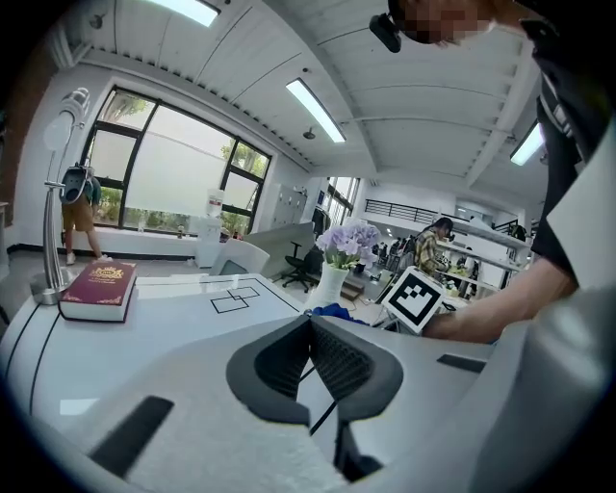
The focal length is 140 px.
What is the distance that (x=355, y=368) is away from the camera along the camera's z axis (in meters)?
0.060

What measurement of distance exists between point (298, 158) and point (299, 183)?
2.140ft

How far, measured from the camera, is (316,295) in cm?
31.4

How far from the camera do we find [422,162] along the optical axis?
214.7 cm

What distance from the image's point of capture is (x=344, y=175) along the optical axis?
130.59 inches

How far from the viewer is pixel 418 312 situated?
0.150m

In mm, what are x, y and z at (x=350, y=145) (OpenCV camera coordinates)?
(859, -1986, 2510)

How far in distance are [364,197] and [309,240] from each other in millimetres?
2828

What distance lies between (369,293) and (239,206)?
347.8 cm

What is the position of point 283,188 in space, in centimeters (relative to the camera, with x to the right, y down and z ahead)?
(-50.4, -118.2, 287.4)

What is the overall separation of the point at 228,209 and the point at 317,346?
3.376 metres

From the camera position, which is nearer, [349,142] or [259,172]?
[349,142]

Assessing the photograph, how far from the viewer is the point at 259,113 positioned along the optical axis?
2013 mm

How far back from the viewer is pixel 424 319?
141mm

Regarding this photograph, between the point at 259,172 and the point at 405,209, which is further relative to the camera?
the point at 405,209

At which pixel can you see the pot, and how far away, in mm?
[331, 285], 299 mm

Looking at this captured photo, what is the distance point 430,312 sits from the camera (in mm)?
140

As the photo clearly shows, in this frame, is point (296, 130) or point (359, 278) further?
point (359, 278)
